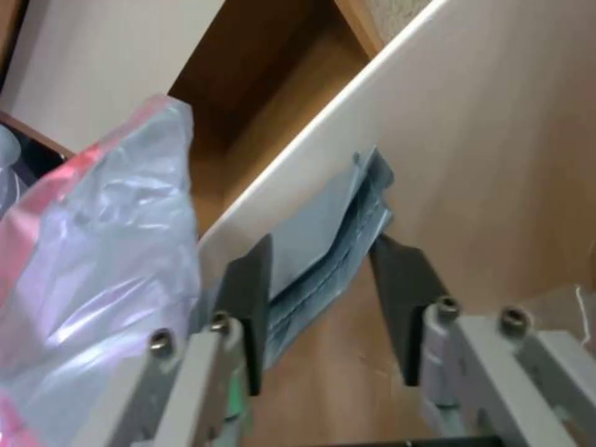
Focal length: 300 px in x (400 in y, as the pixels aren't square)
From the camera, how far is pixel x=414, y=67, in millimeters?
164 millimeters

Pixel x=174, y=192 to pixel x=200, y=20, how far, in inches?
10.0 inches

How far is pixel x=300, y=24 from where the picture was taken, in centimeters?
66.1 centimeters

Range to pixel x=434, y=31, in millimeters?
155 millimeters

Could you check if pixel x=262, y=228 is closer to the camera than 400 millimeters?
yes

